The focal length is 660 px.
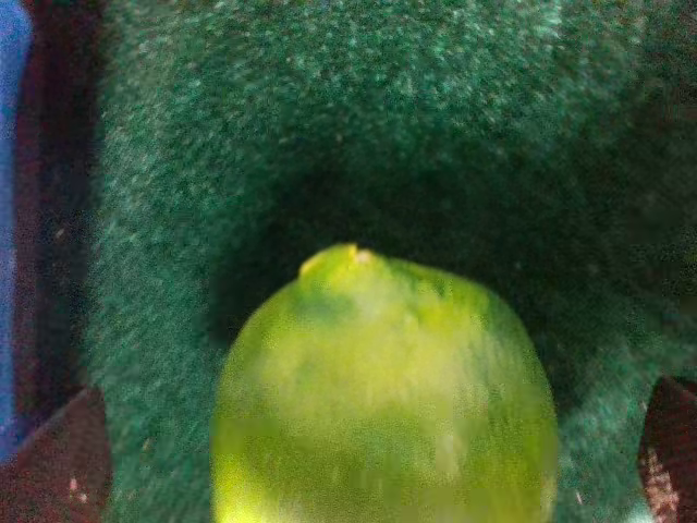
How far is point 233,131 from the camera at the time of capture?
0.455ft

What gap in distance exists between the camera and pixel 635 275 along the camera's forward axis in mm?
145

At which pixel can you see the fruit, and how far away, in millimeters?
[381, 391], 98 millimeters

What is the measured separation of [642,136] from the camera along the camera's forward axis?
13.6 centimetres

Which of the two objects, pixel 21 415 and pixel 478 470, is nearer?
pixel 478 470

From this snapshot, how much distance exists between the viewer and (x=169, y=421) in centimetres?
16.1

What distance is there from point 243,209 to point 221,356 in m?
0.036

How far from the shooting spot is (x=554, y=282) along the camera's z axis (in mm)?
146

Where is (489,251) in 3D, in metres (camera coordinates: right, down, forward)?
(0.031, -0.002, 0.144)

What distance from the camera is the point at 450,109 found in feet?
0.445

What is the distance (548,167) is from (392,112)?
0.113 ft

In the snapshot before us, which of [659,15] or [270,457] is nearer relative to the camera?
[270,457]

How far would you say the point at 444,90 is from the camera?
5.30 inches

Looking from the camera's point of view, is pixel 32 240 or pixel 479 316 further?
pixel 32 240

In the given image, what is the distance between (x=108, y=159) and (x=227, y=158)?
2.5 centimetres

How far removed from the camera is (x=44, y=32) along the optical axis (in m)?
0.133

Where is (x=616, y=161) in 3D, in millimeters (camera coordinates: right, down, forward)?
(55, -20, 138)

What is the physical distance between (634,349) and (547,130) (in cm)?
5.4
